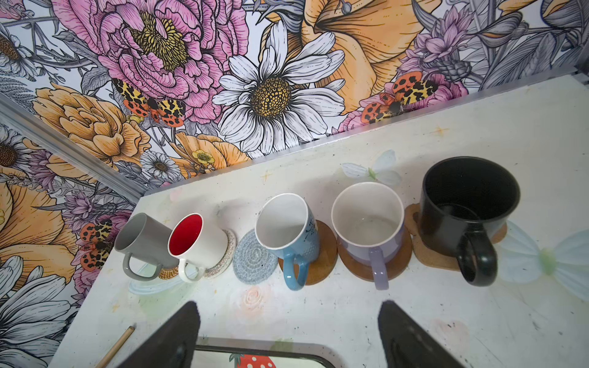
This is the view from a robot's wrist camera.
gripper to the paw-shaped coaster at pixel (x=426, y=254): go left or go right? right
What distance lies between the black mug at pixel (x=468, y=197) and the tips of the gripper? 11.9in
what's the forward distance to the paw-shaped coaster from the fingertips along the approach axis 6.3in
